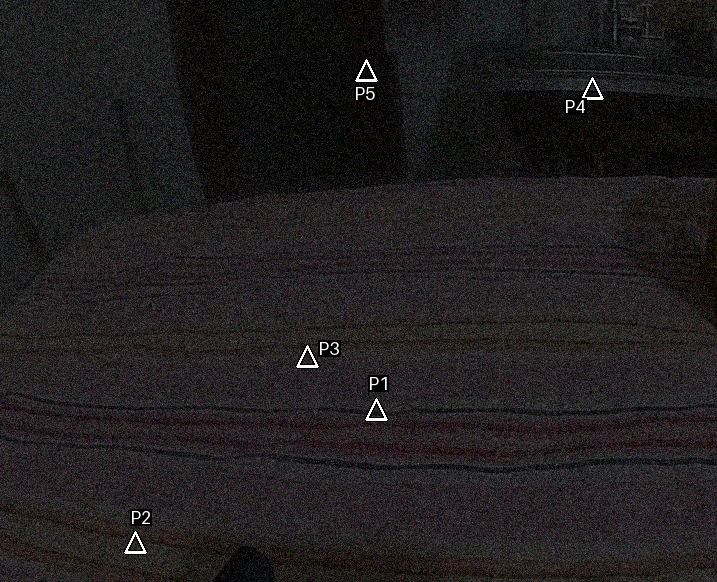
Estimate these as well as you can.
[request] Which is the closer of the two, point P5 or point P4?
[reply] point P4
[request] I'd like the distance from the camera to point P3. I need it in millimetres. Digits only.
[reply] 278
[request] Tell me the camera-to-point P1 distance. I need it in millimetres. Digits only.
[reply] 236
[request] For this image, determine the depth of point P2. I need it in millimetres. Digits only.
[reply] 196
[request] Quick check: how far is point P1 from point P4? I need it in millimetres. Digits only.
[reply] 845
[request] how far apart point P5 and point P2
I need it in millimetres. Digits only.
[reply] 1516
